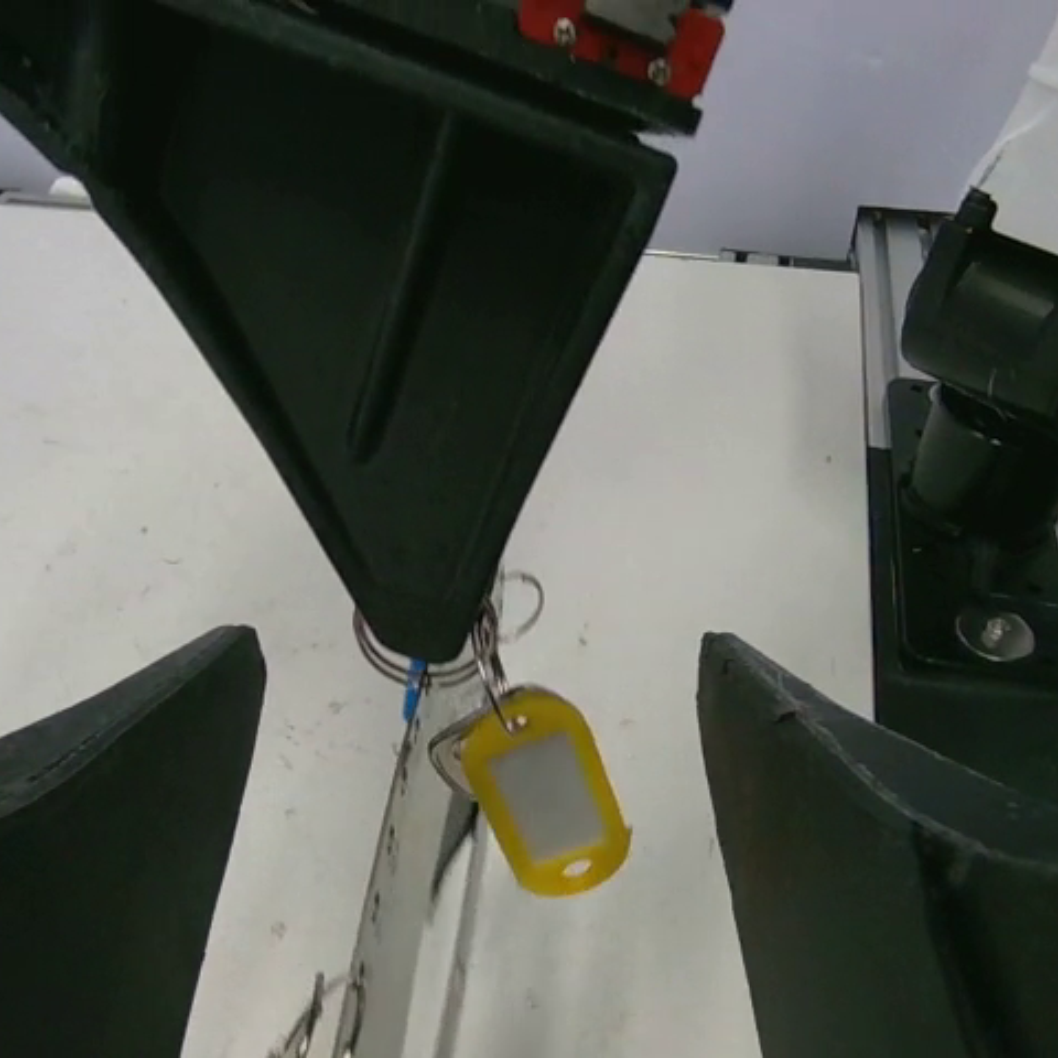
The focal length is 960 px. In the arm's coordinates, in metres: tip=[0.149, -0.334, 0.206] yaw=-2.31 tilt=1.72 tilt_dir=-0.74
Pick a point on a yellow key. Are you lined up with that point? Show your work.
Yellow key: at (530, 750)
Where the gripper would land if lowered straight down: (475, 649)
Offset right in the picture ≈ 0.009 m
Offset up in the picture ≈ -0.012 m
Picture right, in the arm's axes = (cos(yaw), sin(yaw)) = (cos(-2.31), sin(-2.31)) = (-0.674, -0.739)
Picture up, in the arm's axes = (-sin(yaw), cos(yaw)) = (0.739, -0.674)
Move = offset right * picture right + offset up * picture up = 0.009 * (-0.674, -0.739) + (-0.012) * (0.739, -0.674) = (-0.015, 0.001) m
Target = tip + move = (0.149, -0.334) + (-0.015, 0.001) = (0.134, -0.333) m
Distance to move = sqrt((-0.015)^2 + 0.001^2) = 0.015 m
Lined up (within 0.02 m)? 0.015 < 0.02, so yes
